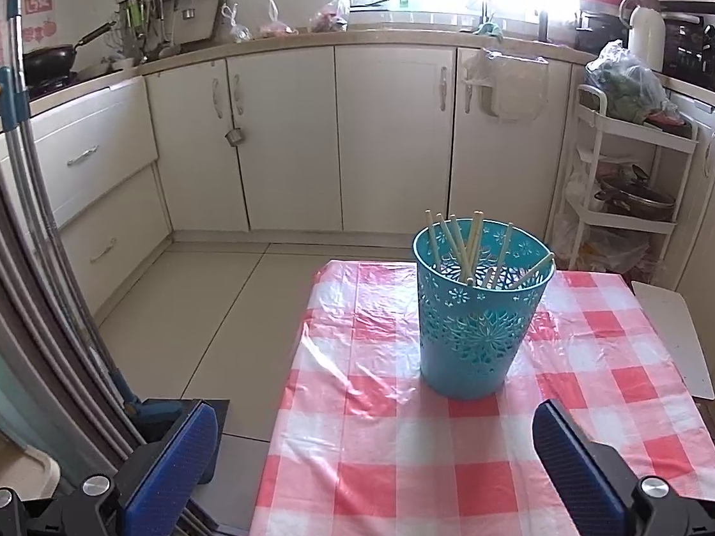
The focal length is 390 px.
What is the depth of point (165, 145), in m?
1.248
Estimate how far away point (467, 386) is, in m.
0.387
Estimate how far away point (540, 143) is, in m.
1.115
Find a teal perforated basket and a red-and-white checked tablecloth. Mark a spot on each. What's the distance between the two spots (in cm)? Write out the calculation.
Teal perforated basket: pixel (471, 319), depth ≈ 32.8 cm
Red-and-white checked tablecloth: pixel (439, 517), depth ≈ 29.7 cm
Gap in the image plane ≈ 17.3 cm
Depth gap = 32.8 − 29.7 = 3.1 cm
Total distance = √(gap in the image plane² + depth gap²) = √(17.3² + 3.1²) = 17.6 cm
